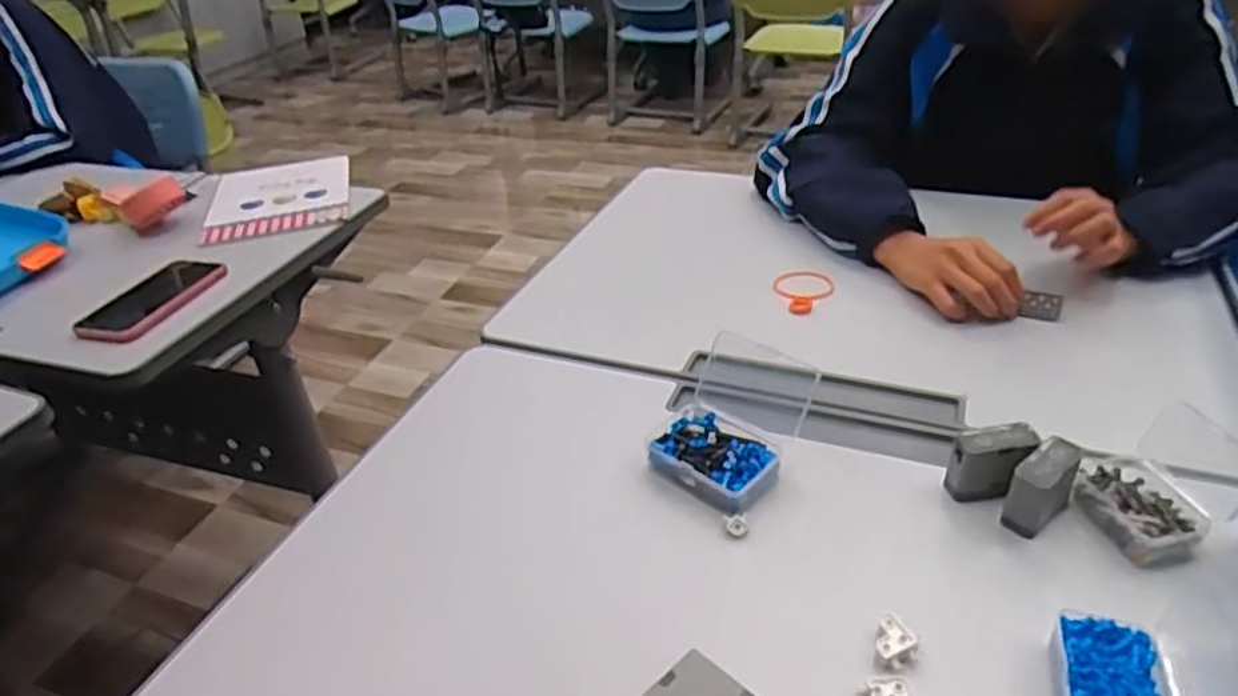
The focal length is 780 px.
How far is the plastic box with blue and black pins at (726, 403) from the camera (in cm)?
60.5
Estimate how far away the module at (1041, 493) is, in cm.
54.0
